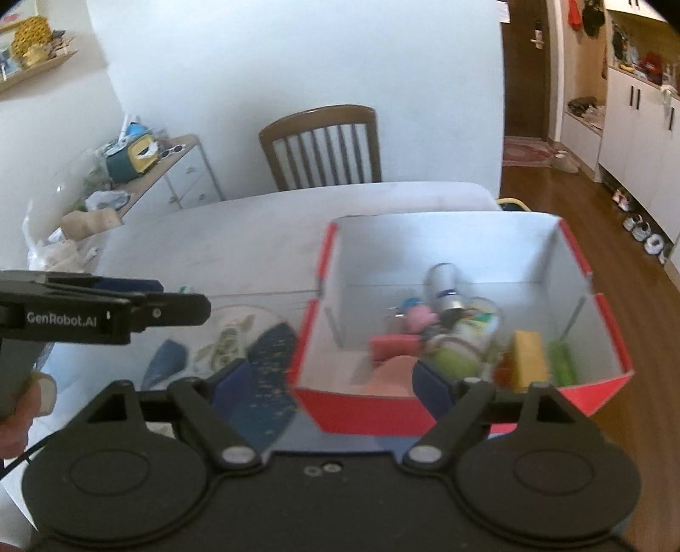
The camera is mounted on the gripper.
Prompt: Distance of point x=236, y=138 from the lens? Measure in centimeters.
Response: around 116.5 cm

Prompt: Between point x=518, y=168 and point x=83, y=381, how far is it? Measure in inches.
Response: around 103.4 in

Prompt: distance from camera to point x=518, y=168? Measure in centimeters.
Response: around 196.3 cm

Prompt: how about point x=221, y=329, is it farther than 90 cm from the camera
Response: no

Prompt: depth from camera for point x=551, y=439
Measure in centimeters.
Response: around 5.3 cm

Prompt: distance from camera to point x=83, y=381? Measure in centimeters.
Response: around 38.8 cm

